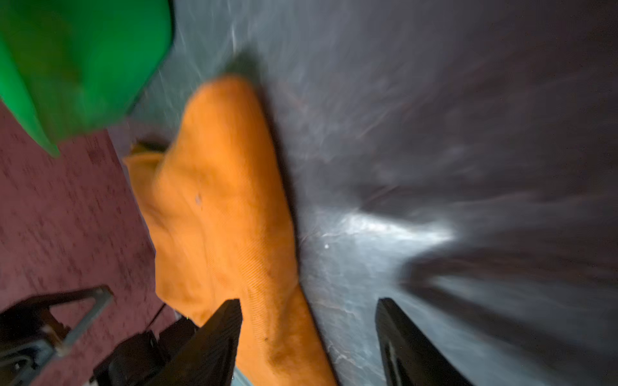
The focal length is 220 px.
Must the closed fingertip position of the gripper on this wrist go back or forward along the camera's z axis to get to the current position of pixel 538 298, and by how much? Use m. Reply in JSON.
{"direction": "back", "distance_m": 0.025}

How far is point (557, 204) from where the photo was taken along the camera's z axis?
6.1cm

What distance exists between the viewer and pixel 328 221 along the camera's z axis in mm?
122

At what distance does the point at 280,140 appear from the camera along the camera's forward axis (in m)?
0.13

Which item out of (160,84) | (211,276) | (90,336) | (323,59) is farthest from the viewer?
(90,336)

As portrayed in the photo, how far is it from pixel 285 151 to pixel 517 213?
0.10 metres

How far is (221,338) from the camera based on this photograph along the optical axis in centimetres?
7.9

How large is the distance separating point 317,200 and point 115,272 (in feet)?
2.42

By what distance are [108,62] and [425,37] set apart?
0.680ft

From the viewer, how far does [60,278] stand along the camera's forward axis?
51.7 centimetres

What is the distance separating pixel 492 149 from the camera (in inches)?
2.63

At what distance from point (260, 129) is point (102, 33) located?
119 millimetres

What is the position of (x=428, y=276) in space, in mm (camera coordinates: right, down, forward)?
(53, 34, 93)

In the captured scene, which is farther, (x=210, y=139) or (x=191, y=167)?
(x=191, y=167)

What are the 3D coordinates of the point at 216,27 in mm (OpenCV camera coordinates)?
(-57, -98, 139)

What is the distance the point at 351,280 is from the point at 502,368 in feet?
0.22

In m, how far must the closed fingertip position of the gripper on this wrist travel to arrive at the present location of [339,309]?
0.06

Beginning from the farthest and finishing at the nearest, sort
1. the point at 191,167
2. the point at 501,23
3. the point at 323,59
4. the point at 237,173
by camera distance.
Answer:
the point at 191,167
the point at 237,173
the point at 323,59
the point at 501,23

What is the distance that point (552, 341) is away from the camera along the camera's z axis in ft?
0.23

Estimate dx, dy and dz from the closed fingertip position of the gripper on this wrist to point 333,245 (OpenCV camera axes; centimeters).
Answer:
(1.6, -2.1, 3.1)

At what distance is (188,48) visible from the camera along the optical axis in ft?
0.55

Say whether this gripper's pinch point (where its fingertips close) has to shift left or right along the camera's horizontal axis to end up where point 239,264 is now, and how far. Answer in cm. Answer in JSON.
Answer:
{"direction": "left", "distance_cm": 4.3}

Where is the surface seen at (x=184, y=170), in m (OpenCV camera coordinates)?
(-0.090, -0.014, 0.161)

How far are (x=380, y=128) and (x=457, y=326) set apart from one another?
8.4 centimetres

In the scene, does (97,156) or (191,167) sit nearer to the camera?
(191,167)

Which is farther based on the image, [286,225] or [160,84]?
[160,84]

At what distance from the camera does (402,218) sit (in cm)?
9.3
